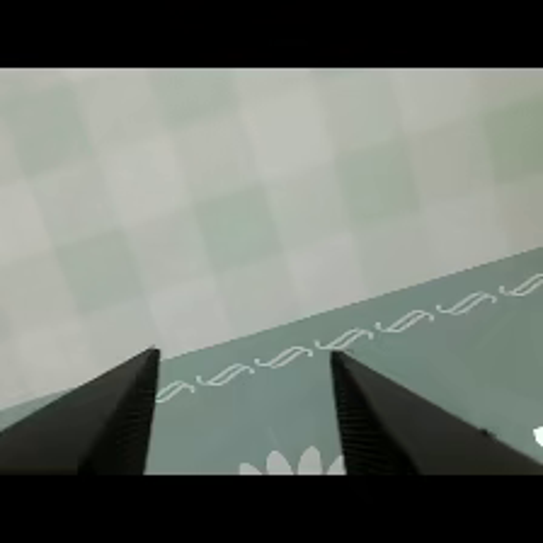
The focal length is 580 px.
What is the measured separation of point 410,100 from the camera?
0.290 m

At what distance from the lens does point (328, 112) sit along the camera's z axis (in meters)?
0.291

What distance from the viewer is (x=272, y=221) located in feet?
0.993

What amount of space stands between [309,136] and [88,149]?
112 millimetres

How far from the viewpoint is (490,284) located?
12.15 inches

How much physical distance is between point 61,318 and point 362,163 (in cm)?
17.9

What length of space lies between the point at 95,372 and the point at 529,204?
0.247 metres

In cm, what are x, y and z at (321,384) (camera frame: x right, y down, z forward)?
(3.7, 5.7, 32.1)

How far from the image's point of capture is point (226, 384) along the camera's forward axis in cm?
32.1

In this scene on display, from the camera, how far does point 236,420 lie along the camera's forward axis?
0.326 meters

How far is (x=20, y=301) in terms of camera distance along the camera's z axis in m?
0.312

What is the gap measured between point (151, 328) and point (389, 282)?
0.129 meters

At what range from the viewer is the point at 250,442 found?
328 mm

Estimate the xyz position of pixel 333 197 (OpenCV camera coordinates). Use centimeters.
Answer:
(4.1, -4.3, 30.0)

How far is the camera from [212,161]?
29.6cm

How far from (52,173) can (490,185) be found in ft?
0.737

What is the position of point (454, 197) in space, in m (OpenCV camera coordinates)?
(0.104, -0.043, 0.300)

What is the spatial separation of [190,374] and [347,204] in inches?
4.91
